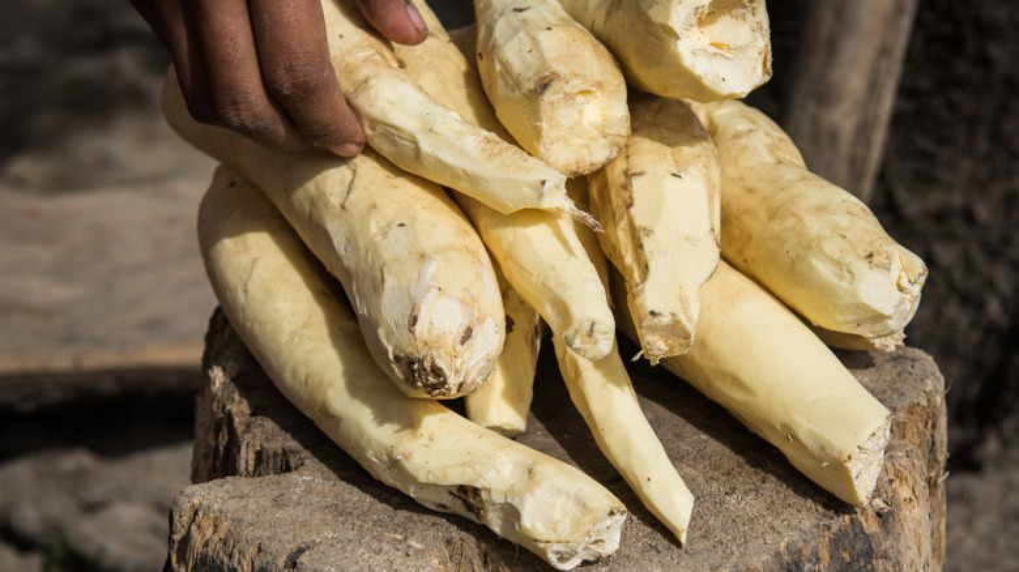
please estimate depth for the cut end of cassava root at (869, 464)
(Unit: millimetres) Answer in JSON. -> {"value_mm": 439}
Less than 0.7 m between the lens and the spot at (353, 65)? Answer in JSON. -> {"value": true}
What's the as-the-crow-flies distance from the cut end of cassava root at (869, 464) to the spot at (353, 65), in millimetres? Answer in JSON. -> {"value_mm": 201}
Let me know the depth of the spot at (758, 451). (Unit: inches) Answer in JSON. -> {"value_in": 18.6}
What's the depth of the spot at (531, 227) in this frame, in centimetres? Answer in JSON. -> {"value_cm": 45.4}
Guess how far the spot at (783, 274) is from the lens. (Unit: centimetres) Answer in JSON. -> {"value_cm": 47.3}
